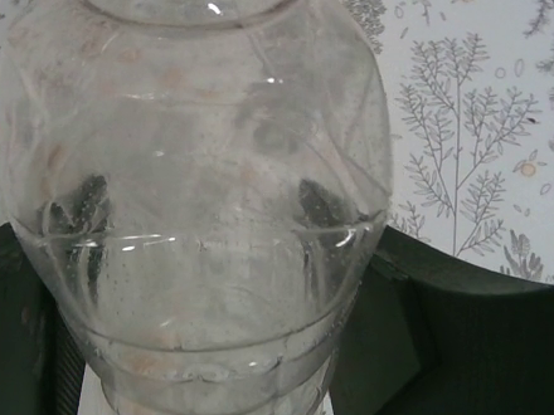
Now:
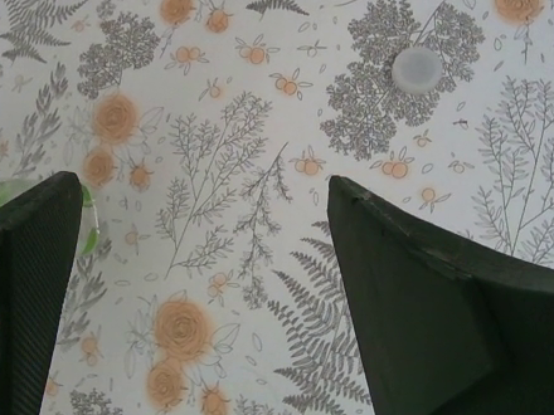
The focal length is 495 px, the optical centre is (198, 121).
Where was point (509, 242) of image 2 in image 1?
[450, 204]
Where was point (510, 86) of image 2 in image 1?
[419, 50]
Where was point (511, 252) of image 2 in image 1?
[454, 216]
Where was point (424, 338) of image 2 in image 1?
on the gripper
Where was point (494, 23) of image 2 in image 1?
out of view
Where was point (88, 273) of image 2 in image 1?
hidden
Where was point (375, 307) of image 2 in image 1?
on the gripper
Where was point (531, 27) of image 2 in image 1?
out of view
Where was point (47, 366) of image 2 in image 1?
on the gripper
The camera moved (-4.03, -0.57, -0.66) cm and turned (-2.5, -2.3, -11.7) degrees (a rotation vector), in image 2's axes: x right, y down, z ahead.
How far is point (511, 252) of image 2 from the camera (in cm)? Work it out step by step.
In image 1: (454, 216)
Lens distortion: small
Corrected for the turn = (454, 216) rotated by (2.5, 2.3, 11.7) degrees = (454, 248)
Shift in x = 454 - 511 = -57 px
Pixels from centre = 454 - 198 = 256 px
Depth = (focal length · move right - pixels from centre · move ahead) / shift = (495 · (-4.03) - 256 · (-0.66)) / (-57) = (-1994.85 - (-168.96)) / (-57) = -1825.89 / (-57) = 32.0 cm
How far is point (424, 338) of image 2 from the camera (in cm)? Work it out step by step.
In image 1: it moves with the camera, so can't triangulate
Estimated depth ≈ 8.0 cm
